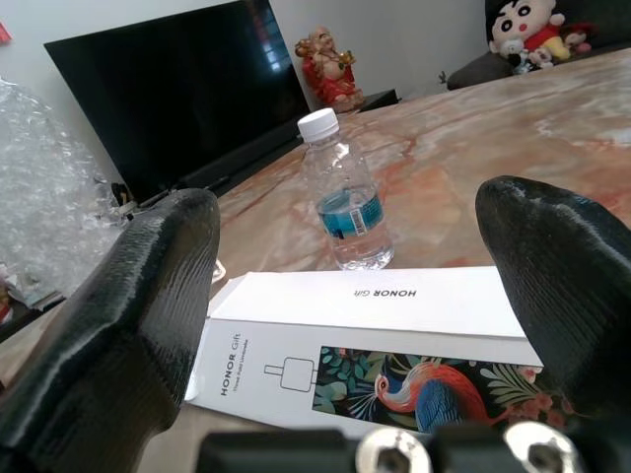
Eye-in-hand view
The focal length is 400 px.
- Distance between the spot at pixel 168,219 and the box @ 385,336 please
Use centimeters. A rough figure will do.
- Around 15 cm
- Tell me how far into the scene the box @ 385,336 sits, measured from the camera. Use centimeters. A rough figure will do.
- Around 20 cm
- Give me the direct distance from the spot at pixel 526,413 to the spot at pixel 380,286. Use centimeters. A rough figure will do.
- Around 11 cm
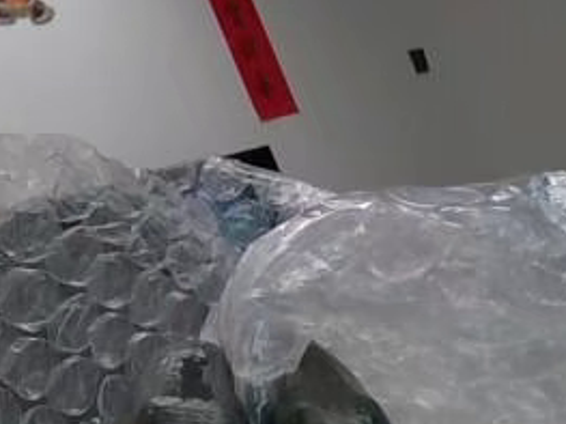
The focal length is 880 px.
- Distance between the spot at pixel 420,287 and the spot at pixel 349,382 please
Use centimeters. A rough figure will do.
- Around 4 cm
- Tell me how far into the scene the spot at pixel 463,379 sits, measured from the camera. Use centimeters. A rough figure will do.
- Around 12 cm
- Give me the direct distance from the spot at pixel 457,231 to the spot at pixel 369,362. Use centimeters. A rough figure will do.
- Around 3 cm
